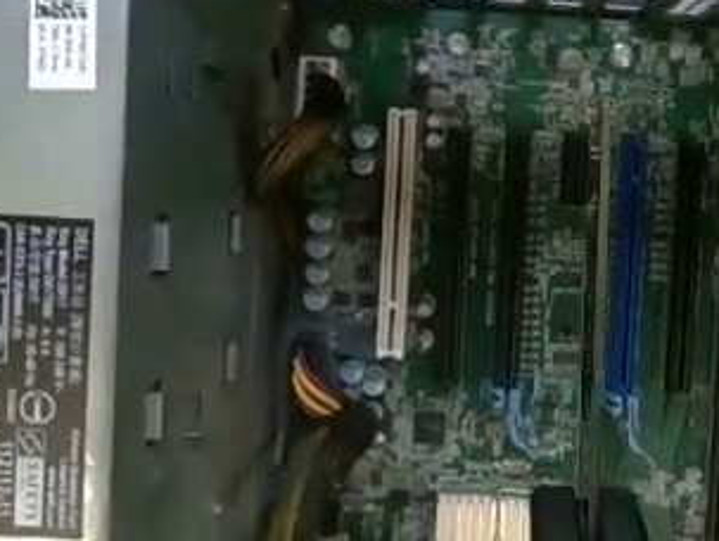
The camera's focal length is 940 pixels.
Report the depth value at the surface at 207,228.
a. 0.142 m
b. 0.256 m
b. 0.256 m
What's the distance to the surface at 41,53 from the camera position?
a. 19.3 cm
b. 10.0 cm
a. 19.3 cm
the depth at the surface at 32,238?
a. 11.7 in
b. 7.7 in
b. 7.7 in
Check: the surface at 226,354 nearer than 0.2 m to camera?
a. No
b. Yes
a. No
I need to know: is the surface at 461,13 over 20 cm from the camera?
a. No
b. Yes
b. Yes
